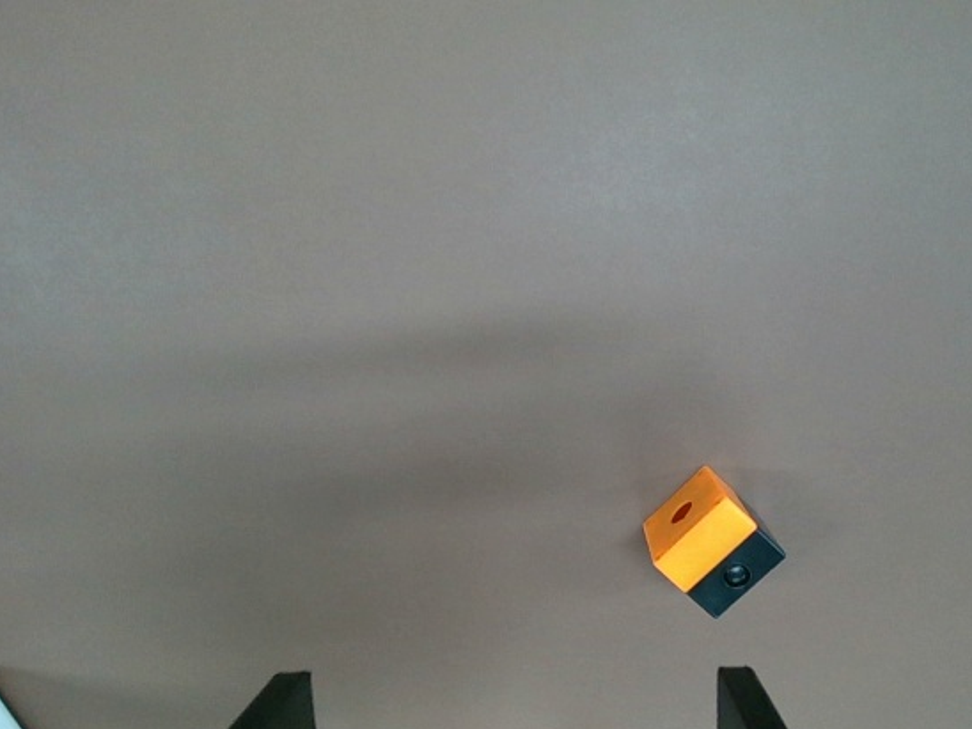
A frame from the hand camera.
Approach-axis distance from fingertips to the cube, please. around 0.314 metres
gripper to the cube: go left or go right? right
